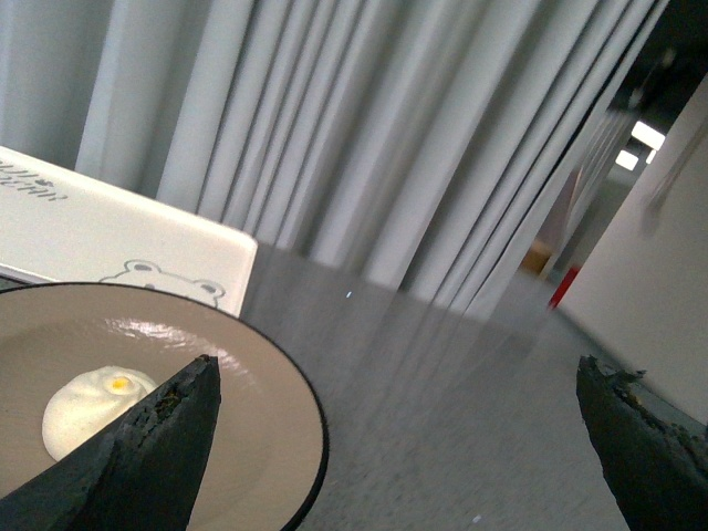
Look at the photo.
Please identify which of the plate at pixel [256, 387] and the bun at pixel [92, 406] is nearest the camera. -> the bun
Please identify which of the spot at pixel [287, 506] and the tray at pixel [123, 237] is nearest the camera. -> the spot at pixel [287, 506]
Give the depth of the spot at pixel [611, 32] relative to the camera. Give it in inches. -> 23.3 inches
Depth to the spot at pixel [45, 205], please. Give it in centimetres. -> 49.8 centimetres
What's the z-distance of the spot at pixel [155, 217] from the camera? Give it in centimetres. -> 59.1 centimetres
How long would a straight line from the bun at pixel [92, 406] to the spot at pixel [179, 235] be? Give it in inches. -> 15.4 inches
